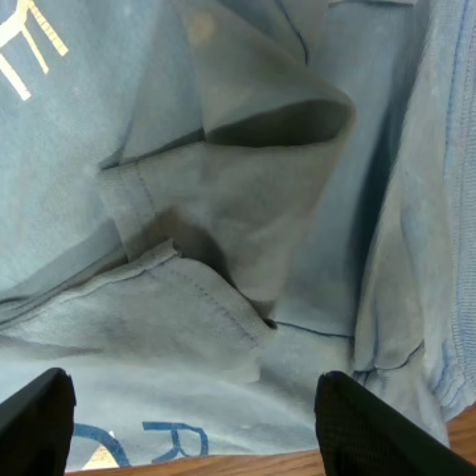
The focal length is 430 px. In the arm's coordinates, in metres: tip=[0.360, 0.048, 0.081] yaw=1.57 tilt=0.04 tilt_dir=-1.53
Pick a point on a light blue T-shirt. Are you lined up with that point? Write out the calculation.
Light blue T-shirt: pixel (151, 196)
Going straight down, the gripper lands at: (202, 243)
Error right in the image: about -0.019 m
Error up in the image: about 0.018 m
Image right, in the arm's axes = (cos(yaw), sin(yaw)) = (cos(1.57), sin(1.57)) = (0.001, 1.000)
Image up, in the arm's axes = (-sin(yaw), cos(yaw)) = (-1.000, 0.001)
Move = error right * image right + error up * image up = -0.019 * (0.001, 1.000) + 0.018 * (-1.000, 0.001) = (-0.018, -0.019) m
New position = tip + move = (0.360, 0.048) + (-0.018, -0.019) = (0.342, 0.029) m
Distance to move = sqrt((-0.018)^2 + (-0.019)^2) = 0.026 m
Lined up (within 0.02 m)? 0.026 >= 0.02, so no
